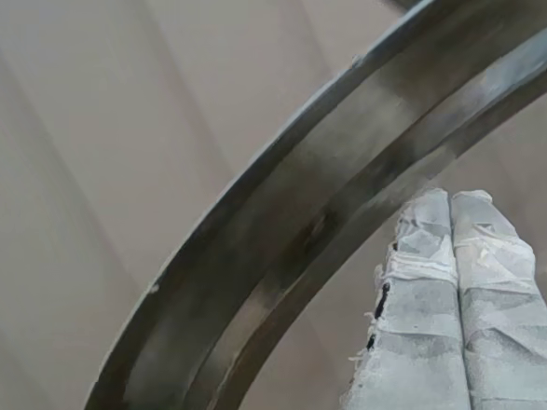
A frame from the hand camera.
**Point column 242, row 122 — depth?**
about 30.8 cm

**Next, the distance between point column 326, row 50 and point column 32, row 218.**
about 16.0 cm

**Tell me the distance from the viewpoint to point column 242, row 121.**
about 30.8 cm

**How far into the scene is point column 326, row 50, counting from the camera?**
about 30.4 cm

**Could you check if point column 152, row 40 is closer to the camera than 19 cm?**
no

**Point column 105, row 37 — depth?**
about 29.9 cm

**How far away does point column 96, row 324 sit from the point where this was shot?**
about 32.0 cm

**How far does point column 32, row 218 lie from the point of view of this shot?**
about 31.0 cm

